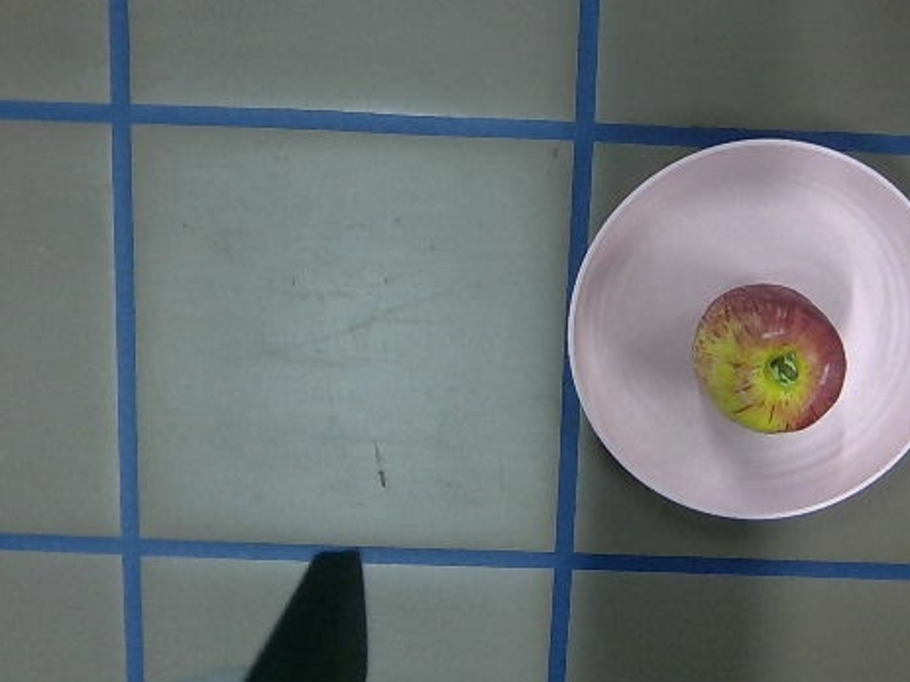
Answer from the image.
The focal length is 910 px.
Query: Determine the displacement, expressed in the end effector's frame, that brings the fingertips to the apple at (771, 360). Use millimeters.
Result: It's 82 mm to the right, 25 mm down and 258 mm forward.
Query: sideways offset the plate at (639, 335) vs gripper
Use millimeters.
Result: Maybe 27 mm to the right.
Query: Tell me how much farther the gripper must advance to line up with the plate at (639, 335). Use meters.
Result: Still 0.328 m.
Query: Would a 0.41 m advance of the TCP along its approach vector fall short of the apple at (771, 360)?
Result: no
